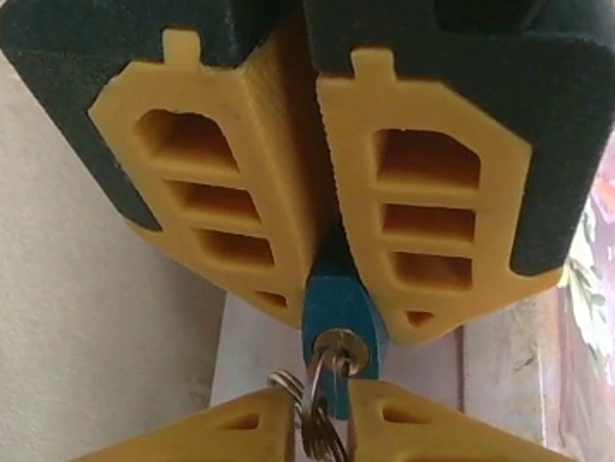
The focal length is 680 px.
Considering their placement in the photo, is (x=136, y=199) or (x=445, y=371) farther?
(x=445, y=371)

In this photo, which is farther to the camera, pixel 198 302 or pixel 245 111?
pixel 198 302

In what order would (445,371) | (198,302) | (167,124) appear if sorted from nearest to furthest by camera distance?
(167,124), (445,371), (198,302)

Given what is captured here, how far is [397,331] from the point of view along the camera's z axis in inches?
3.66

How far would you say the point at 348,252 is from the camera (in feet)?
0.280

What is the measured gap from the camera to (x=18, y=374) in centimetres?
17.5

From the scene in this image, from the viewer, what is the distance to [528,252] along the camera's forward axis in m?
0.070

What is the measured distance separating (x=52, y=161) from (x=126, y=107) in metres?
0.139

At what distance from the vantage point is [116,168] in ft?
0.247

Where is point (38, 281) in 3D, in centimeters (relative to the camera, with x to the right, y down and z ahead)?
(-7.2, 1.3, 18.3)

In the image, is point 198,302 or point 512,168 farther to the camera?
point 198,302

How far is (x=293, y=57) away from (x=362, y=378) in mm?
48

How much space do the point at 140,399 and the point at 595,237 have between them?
12.9 centimetres

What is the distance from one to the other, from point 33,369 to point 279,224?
12.7 cm

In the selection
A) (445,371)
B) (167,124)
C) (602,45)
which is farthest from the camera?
(445,371)

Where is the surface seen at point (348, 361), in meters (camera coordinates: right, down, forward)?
(0.006, 0.017, 0.091)

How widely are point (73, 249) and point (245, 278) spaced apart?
0.116 m

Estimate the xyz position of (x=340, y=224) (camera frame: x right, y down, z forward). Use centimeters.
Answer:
(0.4, -0.1, 8.8)

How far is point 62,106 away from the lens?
2.67 inches

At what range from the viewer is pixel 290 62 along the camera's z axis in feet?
0.214

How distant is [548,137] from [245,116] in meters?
0.027

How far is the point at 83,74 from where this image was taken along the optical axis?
0.063 meters

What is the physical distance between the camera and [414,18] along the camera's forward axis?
4.8 centimetres
